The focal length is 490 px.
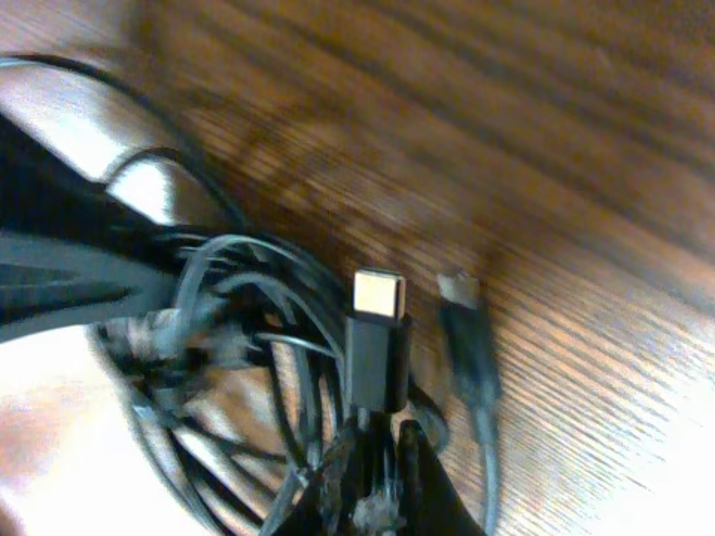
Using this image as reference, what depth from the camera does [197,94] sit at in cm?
12.0

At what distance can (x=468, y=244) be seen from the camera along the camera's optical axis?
97 mm

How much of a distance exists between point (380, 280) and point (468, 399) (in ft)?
0.141

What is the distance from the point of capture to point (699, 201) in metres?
0.076

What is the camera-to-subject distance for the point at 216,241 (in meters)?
0.118

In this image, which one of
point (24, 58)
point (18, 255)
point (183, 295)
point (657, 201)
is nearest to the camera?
point (657, 201)

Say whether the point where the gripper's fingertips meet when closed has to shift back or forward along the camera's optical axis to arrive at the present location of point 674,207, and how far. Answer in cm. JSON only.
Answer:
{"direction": "back", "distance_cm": 1.7}

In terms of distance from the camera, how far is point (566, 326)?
0.304 feet

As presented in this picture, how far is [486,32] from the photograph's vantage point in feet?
0.275

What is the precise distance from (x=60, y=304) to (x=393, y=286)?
0.088 m

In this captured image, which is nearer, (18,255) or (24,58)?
(18,255)

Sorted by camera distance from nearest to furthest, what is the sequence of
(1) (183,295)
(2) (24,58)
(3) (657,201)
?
(3) (657,201)
(1) (183,295)
(2) (24,58)

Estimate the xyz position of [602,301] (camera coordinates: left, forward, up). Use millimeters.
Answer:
(-46, 88, -6)

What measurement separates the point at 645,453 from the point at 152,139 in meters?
0.139

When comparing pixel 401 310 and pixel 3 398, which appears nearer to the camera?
pixel 401 310

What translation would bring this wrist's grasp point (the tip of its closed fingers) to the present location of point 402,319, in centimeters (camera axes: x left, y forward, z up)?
(-0.2, -1.1, 2.6)

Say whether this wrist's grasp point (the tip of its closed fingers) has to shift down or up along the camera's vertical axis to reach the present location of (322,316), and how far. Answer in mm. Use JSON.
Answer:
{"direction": "up", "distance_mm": 24}

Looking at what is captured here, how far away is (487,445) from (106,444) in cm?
15.5

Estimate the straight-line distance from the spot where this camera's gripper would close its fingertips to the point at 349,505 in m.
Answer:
0.034

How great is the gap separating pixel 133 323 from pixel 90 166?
0.160ft

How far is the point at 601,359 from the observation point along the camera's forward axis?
0.299 ft

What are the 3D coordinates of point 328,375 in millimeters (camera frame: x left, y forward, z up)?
(7, 115, -26)

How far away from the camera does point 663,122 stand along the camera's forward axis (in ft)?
0.245

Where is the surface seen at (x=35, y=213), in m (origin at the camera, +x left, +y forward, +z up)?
(0.066, 0.102, 0.011)

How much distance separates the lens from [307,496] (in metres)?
0.065

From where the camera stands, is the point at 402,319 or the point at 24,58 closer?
the point at 402,319

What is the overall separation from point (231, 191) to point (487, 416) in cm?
8.2
